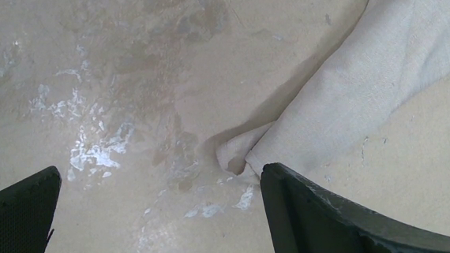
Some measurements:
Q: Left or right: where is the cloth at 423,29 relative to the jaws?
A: Right
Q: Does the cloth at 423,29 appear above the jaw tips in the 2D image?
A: Yes
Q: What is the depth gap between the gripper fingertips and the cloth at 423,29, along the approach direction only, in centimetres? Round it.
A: Roughly 17cm
